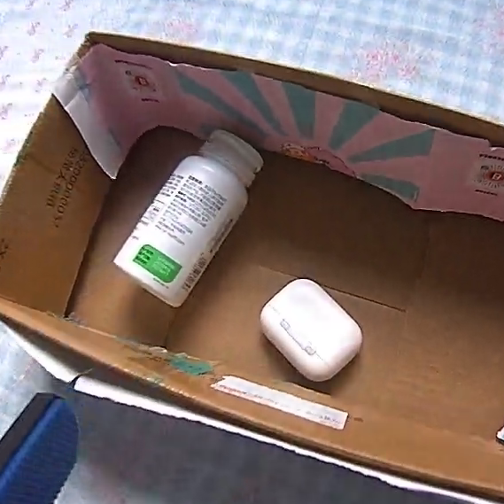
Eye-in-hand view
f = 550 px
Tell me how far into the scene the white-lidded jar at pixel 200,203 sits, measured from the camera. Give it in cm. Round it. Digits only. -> 31
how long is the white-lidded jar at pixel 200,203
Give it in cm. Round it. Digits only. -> 10
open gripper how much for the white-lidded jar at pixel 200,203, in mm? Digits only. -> 46
